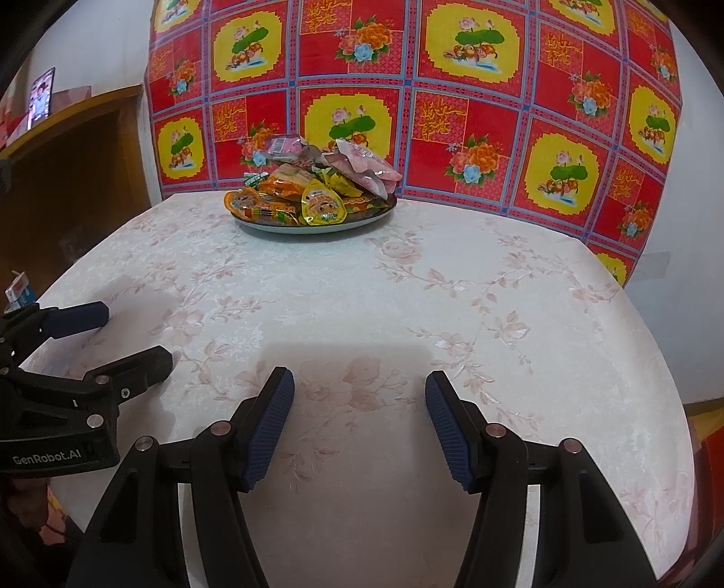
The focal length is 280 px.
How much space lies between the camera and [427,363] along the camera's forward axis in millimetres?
139

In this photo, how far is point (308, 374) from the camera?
13.0cm

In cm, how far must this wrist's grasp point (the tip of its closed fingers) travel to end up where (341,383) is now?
1.1

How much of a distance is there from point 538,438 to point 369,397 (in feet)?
0.280

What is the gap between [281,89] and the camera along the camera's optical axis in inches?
10.76

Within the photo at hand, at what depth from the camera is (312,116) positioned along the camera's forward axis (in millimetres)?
296

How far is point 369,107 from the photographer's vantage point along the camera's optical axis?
10.98 inches

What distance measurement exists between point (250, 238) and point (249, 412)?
0.194 metres

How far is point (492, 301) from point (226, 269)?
19.6 centimetres

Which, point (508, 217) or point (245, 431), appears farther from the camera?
point (508, 217)

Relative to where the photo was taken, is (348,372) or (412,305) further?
(412,305)

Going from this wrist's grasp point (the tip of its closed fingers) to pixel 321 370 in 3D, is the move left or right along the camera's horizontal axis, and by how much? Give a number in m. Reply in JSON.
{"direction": "left", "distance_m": 0.021}

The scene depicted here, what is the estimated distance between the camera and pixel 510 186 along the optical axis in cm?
30.2

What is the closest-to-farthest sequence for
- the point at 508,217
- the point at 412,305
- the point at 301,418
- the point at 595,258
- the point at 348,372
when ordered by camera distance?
the point at 301,418 < the point at 348,372 < the point at 412,305 < the point at 595,258 < the point at 508,217

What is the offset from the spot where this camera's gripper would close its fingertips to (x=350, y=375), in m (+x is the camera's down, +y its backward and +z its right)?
(-0.002, -0.002, -0.007)

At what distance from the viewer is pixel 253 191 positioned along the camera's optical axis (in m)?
0.246

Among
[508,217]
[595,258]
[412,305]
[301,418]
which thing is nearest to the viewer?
[301,418]

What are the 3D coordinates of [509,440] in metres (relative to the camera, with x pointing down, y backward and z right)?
(0.042, -0.069, 0.045)

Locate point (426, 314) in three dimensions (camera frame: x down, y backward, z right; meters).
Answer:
(0.007, -0.168, 0.039)

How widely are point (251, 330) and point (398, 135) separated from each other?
0.941ft

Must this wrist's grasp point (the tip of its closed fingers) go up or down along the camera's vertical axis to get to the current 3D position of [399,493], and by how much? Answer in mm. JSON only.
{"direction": "down", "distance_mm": 36}

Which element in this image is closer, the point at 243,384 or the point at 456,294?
the point at 243,384

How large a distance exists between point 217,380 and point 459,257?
0.200 m

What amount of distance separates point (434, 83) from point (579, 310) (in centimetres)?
28.6

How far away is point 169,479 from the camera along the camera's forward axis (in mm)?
53

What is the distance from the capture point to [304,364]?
5.29 inches

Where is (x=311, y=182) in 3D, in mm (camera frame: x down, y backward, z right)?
(-111, -236, -47)
